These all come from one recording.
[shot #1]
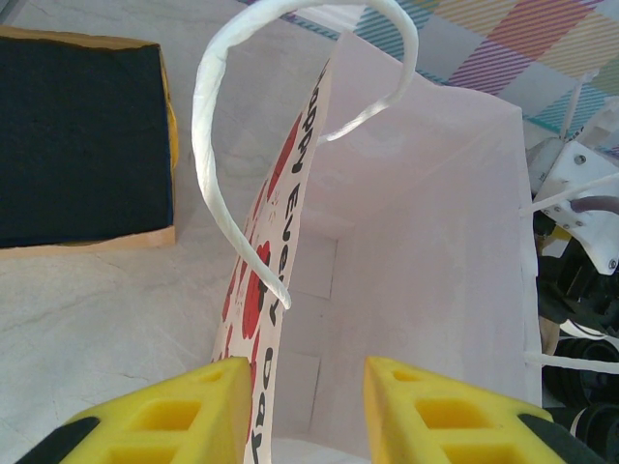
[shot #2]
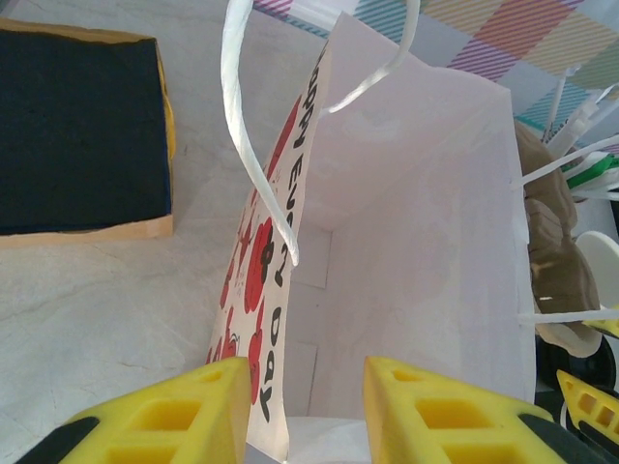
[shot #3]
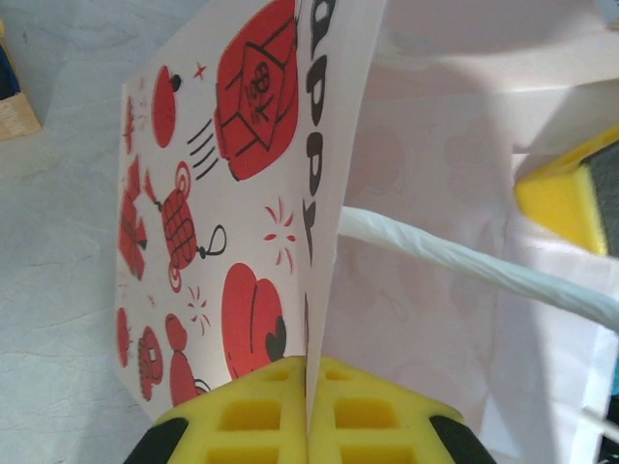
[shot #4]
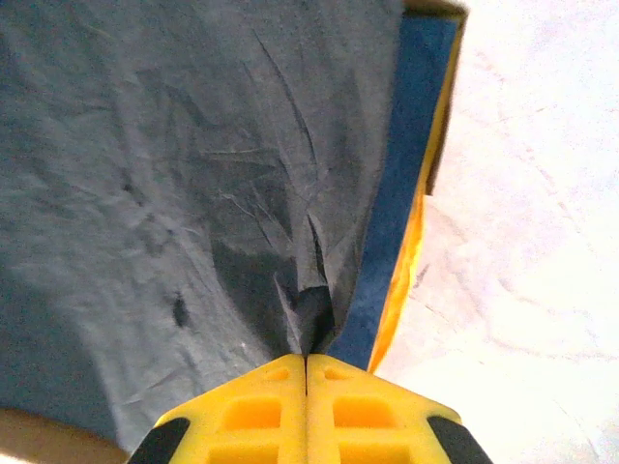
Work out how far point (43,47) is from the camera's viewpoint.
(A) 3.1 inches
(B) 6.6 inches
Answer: (B) 6.6 inches
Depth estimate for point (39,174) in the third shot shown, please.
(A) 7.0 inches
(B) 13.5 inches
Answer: (B) 13.5 inches
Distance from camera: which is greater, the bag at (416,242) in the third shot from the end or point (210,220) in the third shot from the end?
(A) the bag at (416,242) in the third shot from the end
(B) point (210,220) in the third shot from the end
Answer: (B) point (210,220) in the third shot from the end
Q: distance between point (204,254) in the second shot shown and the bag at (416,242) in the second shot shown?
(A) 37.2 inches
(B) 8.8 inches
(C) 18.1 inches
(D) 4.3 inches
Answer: (B) 8.8 inches
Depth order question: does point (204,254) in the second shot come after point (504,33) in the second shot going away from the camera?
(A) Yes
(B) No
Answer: (B) No
